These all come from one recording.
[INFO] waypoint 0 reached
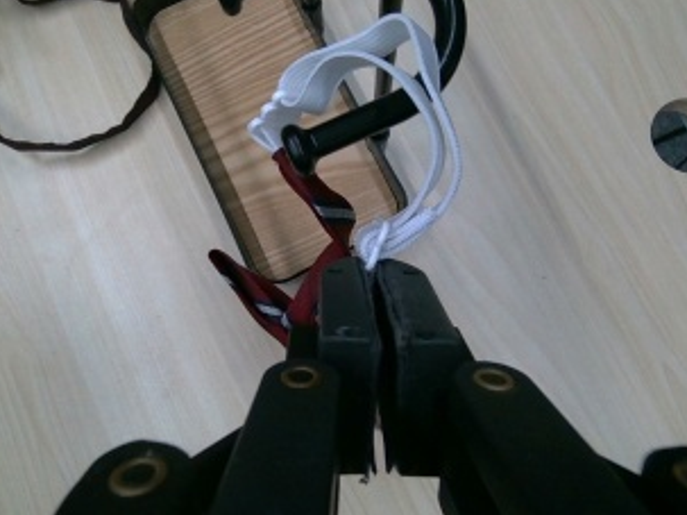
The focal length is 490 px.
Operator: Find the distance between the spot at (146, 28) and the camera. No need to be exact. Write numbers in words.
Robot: three hundred seven millimetres
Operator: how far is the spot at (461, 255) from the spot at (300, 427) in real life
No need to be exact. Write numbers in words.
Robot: two hundred sixty-three millimetres
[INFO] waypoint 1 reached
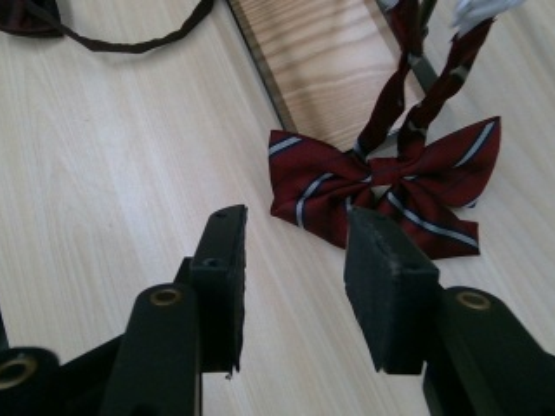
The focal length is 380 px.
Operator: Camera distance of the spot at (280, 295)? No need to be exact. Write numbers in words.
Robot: two hundred forty-six millimetres
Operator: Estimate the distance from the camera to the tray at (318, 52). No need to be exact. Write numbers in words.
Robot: two hundred fifty-eight millimetres
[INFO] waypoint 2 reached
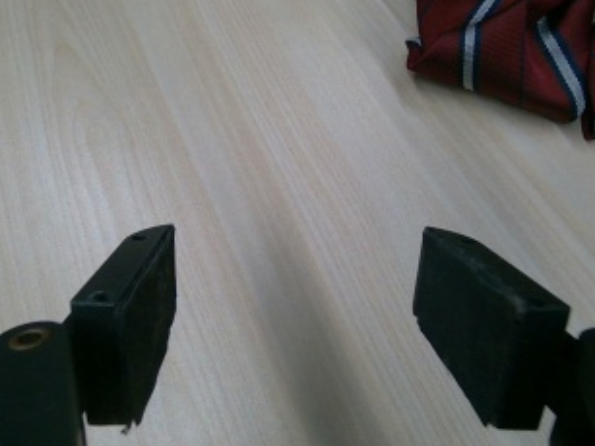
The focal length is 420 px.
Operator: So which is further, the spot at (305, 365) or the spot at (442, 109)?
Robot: the spot at (442, 109)
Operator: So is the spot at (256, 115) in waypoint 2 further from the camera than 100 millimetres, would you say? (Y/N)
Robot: Y
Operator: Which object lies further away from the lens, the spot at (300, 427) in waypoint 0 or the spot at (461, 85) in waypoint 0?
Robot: the spot at (461, 85) in waypoint 0
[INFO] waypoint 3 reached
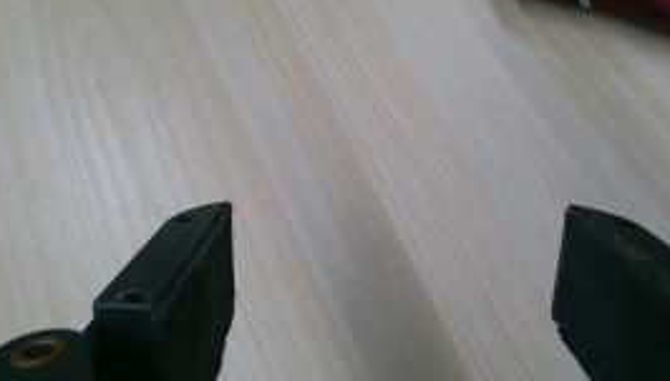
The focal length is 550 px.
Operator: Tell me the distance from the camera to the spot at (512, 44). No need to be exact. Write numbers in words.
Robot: one hundred seventy-seven millimetres
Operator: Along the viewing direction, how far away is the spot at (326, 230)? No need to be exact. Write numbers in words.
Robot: one hundred sixty-five millimetres
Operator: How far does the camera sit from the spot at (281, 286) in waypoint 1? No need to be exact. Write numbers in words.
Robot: two hundred forty-seven millimetres
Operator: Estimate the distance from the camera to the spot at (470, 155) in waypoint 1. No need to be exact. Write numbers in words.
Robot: two hundred eight millimetres
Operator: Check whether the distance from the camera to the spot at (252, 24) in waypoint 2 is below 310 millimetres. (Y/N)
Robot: Y
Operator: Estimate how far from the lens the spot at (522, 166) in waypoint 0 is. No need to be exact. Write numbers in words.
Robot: three hundred eighteen millimetres
